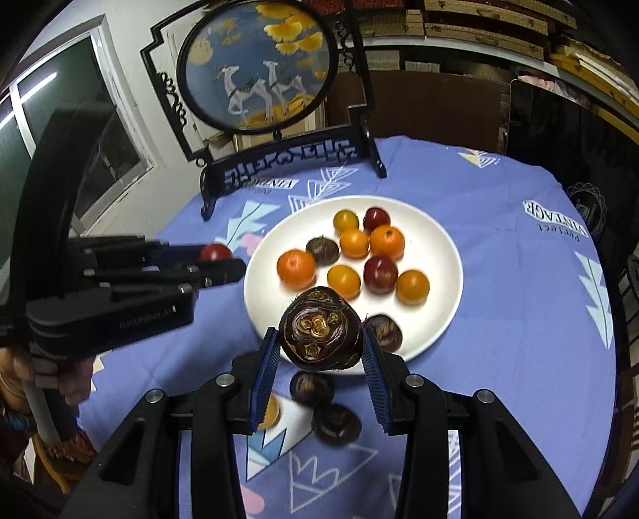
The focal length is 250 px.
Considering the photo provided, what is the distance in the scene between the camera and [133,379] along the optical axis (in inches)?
10.12

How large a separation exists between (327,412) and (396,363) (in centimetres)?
13.6

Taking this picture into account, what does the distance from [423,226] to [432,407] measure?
11.08 inches

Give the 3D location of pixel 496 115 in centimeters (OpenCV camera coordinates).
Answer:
(73.7, -65.6, 67.5)

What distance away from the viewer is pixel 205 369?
0.259 m

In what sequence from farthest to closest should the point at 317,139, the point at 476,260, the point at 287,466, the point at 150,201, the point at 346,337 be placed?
the point at 150,201 > the point at 317,139 > the point at 476,260 > the point at 287,466 > the point at 346,337

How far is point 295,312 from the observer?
11.6cm

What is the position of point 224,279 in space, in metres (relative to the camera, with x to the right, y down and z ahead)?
(-0.063, 0.005, 0.152)

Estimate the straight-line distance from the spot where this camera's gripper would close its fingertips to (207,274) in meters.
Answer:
0.079

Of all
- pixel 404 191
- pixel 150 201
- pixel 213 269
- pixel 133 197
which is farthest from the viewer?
pixel 150 201

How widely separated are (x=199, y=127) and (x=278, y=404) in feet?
4.999

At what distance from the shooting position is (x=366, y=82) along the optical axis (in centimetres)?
35.5

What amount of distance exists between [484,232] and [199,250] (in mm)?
354

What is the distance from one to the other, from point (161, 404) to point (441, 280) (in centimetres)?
27.5

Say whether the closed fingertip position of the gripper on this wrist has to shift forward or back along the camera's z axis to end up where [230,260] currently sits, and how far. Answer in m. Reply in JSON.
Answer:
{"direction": "forward", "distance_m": 0.032}

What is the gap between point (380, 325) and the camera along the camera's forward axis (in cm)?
22.5

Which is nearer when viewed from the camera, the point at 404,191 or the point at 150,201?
the point at 404,191

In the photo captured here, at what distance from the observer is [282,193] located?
467mm

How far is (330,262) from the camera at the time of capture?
308mm

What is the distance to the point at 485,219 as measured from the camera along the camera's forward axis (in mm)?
311

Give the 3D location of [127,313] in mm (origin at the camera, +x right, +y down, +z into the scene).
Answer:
(-76, 17, 73)

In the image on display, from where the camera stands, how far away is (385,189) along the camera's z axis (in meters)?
0.413

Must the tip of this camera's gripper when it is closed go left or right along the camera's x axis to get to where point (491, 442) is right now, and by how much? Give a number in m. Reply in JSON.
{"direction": "right", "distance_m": 0.045}

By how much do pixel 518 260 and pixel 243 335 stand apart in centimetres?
37.4

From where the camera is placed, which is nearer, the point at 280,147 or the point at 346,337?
the point at 346,337

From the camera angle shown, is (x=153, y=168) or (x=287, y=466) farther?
(x=153, y=168)

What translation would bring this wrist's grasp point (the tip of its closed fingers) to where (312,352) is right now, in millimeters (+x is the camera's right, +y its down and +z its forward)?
(-5, 0, -22)
